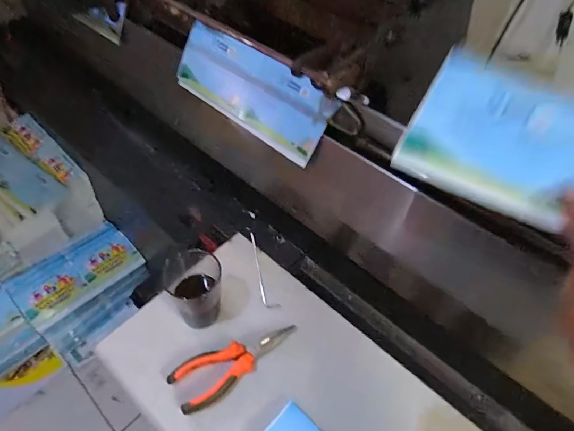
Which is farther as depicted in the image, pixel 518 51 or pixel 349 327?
pixel 518 51

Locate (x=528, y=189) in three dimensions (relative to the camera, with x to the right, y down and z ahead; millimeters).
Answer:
(205, -22, 307)

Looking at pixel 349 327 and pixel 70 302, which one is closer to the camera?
pixel 349 327

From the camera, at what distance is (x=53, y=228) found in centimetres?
101.0

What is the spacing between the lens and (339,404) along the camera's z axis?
0.421 m

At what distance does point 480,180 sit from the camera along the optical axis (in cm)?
32.4

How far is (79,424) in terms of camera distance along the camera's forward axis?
3.003 feet

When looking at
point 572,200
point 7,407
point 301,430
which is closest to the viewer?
point 572,200

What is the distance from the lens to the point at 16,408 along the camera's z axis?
950 millimetres

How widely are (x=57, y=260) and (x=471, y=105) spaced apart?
1.097m

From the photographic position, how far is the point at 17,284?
96.8 cm

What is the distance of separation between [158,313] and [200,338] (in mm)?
63

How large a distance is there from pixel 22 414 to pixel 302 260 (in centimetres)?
86.9

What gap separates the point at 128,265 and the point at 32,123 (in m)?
0.487

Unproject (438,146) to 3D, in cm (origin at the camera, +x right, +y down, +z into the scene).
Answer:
(14.0, -6.4, 33.5)

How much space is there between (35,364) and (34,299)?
9.79 inches

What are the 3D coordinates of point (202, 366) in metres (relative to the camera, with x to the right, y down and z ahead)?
(-0.100, 0.178, 0.426)

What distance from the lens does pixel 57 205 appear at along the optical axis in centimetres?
99.8

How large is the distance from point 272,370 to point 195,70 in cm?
50.2

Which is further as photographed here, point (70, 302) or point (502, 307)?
point (70, 302)

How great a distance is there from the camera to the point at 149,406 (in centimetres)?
39.5

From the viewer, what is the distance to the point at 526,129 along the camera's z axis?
0.323 metres

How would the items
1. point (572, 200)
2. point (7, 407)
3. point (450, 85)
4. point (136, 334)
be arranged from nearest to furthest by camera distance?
point (572, 200), point (450, 85), point (136, 334), point (7, 407)
